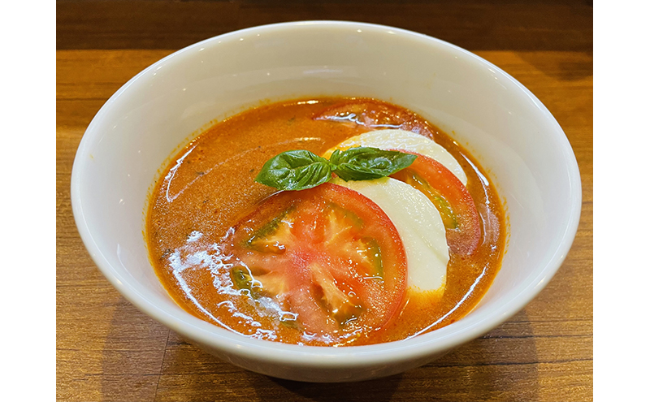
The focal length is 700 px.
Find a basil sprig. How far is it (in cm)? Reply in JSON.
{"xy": [323, 168], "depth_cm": 24.8}
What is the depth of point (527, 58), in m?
0.37
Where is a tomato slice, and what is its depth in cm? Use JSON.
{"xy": [322, 259], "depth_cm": 23.1}
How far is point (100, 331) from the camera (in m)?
0.25
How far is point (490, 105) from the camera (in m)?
0.27
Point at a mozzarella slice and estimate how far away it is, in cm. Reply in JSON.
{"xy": [405, 145], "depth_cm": 27.4}
